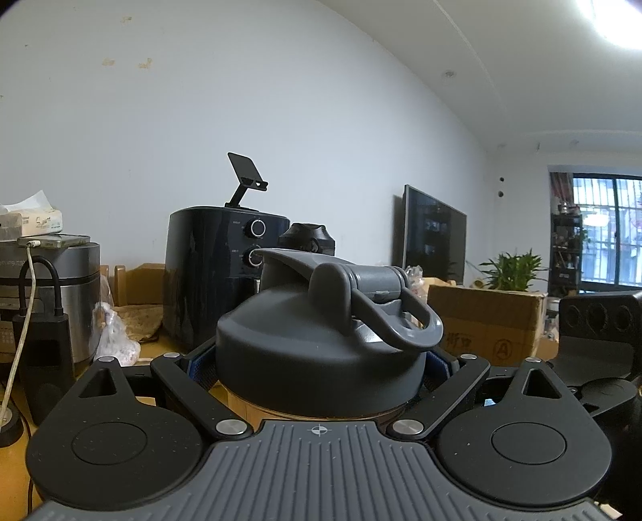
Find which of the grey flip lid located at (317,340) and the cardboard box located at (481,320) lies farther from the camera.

The cardboard box

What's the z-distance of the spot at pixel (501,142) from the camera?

2.66 metres

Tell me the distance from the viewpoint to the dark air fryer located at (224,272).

0.55 metres

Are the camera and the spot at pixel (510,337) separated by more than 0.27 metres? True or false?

True

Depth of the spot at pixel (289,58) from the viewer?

1.10 metres

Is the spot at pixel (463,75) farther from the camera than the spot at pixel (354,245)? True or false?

True

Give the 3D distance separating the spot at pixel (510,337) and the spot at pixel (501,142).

3.18 metres

